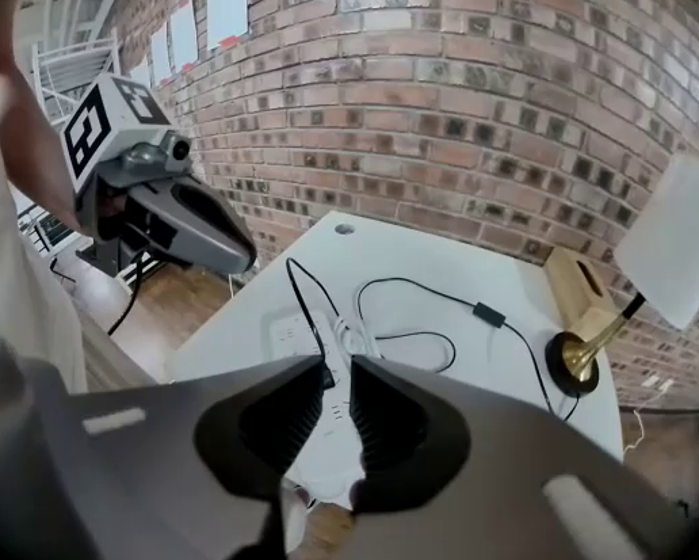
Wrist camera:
Query: Say the depth of the spot at pixel (390, 292). A rough figure will do. Tell me briefly.
Result: Around 405mm.
Query: Distance between the spot at pixel (328, 307) and the spot at pixel (320, 138) please
A rough figure will do. Tell me briefly.
Result: Just about 471mm.
Query: distance camera the spot at pixel (359, 111)
A rough figure will do. Tell me briefly.
Result: 414mm from the camera.
Query: depth of the spot at pixel (245, 213) relative to the spot at pixel (328, 307), how much more
A rough figure will do. Tell me briefly.
Result: About 466mm further away.
Query: From this vantage point, how far off is the spot at pixel (358, 212)? A rough figure will do. Tell me briefly.
Result: 617mm.
Query: Out of the spot at pixel (320, 138) and the spot at pixel (205, 122), which is closer in? Answer in a sentence.
Result: The spot at pixel (320, 138) is the nearer one.
